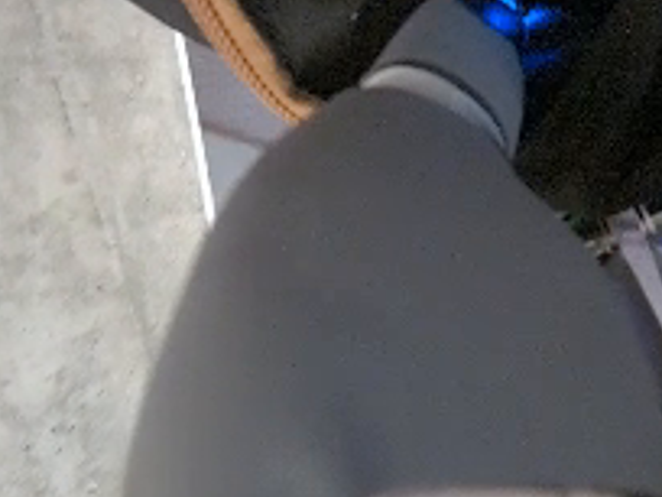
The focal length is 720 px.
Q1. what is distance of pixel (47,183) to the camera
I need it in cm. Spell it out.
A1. sixty-nine centimetres

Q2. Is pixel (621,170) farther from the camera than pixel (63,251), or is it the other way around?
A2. pixel (63,251)

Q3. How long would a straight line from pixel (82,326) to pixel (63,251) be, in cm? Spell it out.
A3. six centimetres

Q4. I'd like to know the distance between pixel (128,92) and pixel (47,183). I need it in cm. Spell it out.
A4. eleven centimetres

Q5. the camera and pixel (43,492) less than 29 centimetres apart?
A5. no

